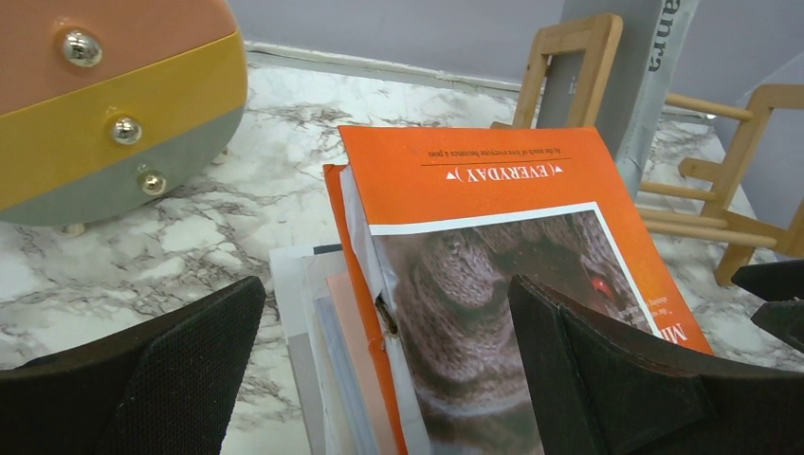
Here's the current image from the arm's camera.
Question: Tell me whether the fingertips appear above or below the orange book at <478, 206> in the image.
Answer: Below

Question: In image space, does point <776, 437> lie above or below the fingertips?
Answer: Below

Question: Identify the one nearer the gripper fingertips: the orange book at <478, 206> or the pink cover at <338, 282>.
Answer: The pink cover

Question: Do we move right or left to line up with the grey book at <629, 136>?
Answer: Right

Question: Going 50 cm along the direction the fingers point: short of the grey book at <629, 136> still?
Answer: No

